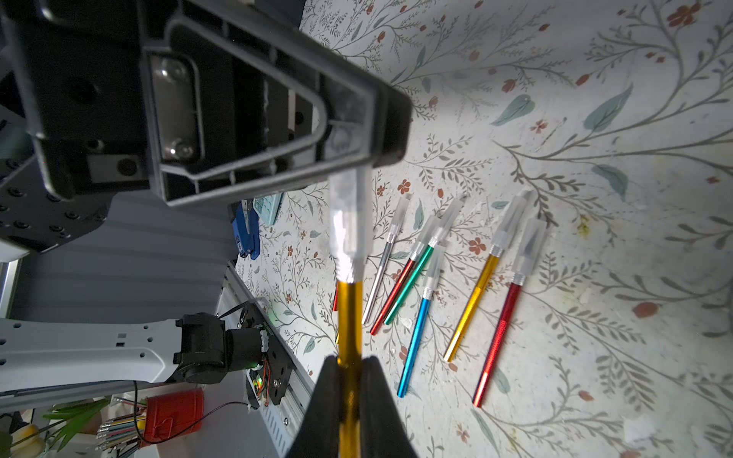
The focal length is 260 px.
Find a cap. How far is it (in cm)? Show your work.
Position in the image: (401, 210)
Endpoints: (389, 242), (406, 194)
Size in the image = sqrt((406 - 389)**2 + (242 - 194)**2) = 51 px
Actual size ~ 5.4 cm
Distance from the camera = focal length * actual size / size in the image = 260 * 5.4 / 51 = 27.5 cm
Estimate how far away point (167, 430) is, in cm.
57.3
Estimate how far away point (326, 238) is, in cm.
38.9
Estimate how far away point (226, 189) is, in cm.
7.8
